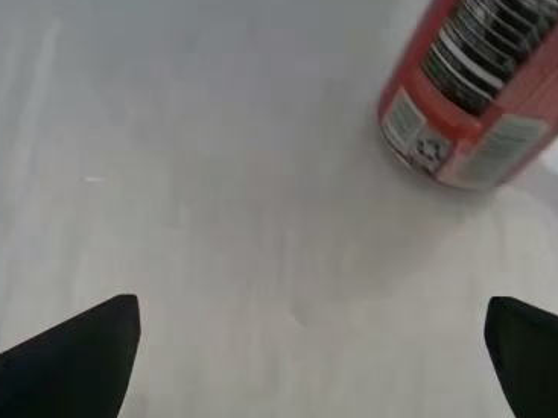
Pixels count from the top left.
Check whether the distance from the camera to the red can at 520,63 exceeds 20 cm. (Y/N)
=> N
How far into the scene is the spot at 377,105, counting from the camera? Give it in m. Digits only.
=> 0.215
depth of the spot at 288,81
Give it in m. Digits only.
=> 0.222
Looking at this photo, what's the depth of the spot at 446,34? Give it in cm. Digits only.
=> 16.6
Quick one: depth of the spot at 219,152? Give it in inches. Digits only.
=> 7.6
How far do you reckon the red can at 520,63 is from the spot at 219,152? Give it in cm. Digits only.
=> 10.6
